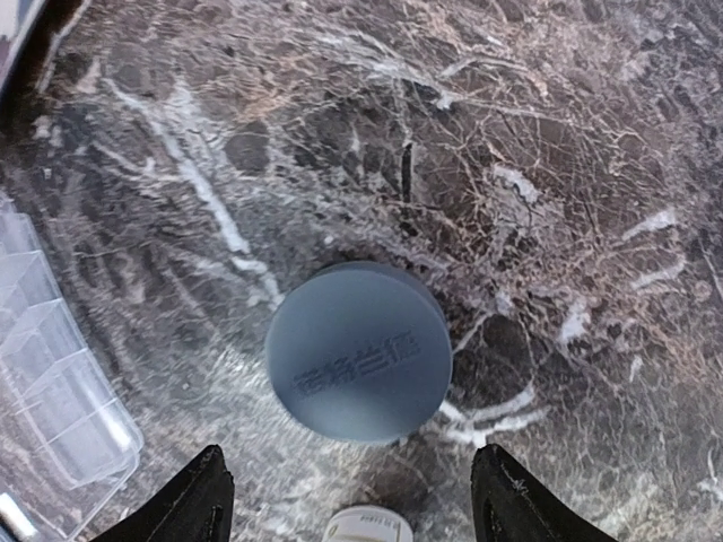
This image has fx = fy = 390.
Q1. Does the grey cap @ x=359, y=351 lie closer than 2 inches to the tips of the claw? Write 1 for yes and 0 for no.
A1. 1

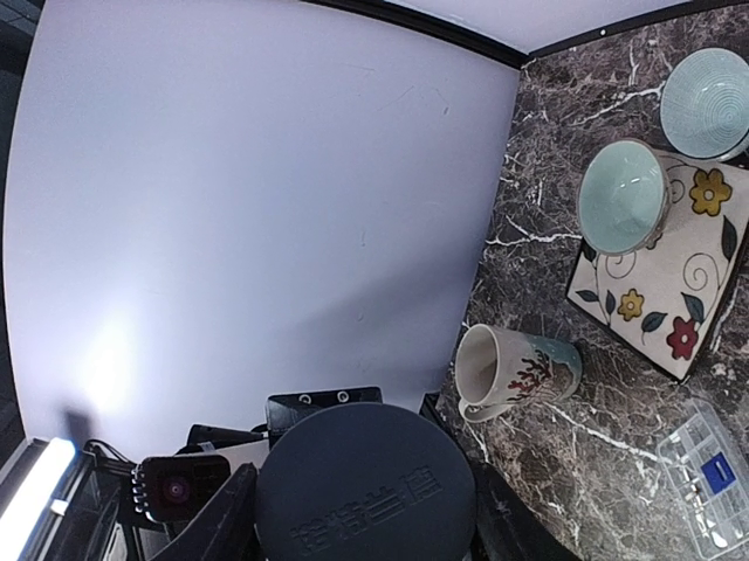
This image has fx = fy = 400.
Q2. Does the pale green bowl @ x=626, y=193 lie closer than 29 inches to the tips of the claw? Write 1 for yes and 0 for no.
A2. 1

